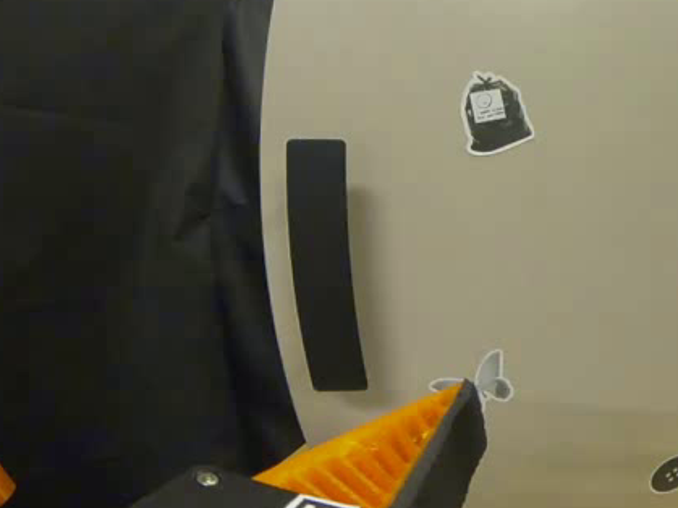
[request] Estimate, in the real 3D scene, the distance from pixel (334, 311) to pixel (342, 97). (Unit: inches) Return JSON.
[reply] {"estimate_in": 5.0}
[request] From the camera, how far is pixel (334, 311) (inches)? Return JSON.
[reply] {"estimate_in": 10.9}
[request] Could you check if pixel (214, 211) is closer to the camera than 20 in? Return JSON.
[reply] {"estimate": false}
[request] Could you tell me how far apart pixel (390, 157) and pixel (214, 211) really are (inches)? Return JSON.
[reply] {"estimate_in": 38.2}
[request] Please give distance of pixel (167, 269) from pixel (185, 343). (Unit: inches) Return JSON.
[reply] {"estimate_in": 6.8}
[request] Need the farther of pixel (185, 343) and pixel (670, 334) from the camera. Return JSON.
[reply] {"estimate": "pixel (185, 343)"}
